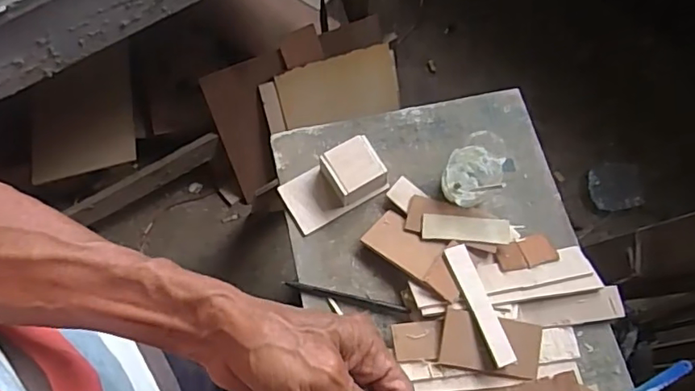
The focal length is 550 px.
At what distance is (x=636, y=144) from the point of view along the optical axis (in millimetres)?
1336

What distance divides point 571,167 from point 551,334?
0.819 m

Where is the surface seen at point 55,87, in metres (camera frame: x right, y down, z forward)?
(-0.564, -0.208, 1.051)

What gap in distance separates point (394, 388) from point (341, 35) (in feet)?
3.109

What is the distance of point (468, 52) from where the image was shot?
4.830ft

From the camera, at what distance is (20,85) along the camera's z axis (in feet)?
2.506

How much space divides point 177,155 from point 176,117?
16.1 centimetres

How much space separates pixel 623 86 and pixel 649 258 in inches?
25.32

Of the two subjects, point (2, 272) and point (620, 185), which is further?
point (620, 185)

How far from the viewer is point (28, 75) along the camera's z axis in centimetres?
76.1

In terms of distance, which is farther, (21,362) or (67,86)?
(67,86)

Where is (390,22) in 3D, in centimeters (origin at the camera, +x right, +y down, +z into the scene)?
(9.9, -39.8, 128.0)

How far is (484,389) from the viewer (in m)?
0.608

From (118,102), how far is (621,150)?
1147mm

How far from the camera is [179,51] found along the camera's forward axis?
1329mm

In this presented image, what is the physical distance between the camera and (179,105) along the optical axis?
1.304m

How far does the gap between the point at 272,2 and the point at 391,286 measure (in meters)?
1.035

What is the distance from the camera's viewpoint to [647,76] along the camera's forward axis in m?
1.354

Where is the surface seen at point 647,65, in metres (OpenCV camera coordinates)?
(0.726, -0.314, 1.358)

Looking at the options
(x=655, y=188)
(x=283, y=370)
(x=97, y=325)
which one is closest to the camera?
(x=283, y=370)

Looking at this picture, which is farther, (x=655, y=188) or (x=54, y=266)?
(x=655, y=188)

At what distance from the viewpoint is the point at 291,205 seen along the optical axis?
694 mm

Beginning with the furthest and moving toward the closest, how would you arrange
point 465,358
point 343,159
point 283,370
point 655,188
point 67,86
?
point 655,188 → point 67,86 → point 343,159 → point 465,358 → point 283,370
